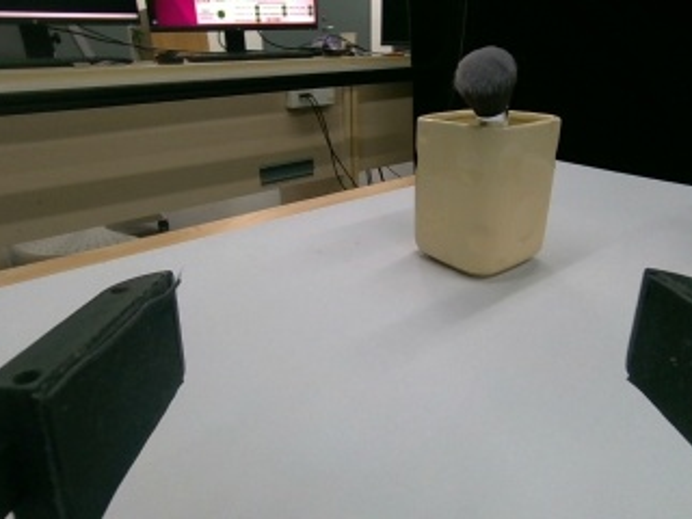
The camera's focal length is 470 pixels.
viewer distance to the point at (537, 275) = 346 mm.
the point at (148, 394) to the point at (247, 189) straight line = 1541 mm.
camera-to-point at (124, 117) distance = 1283 mm.
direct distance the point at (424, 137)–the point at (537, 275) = 132 mm.
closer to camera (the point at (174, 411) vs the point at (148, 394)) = The point at (148, 394).
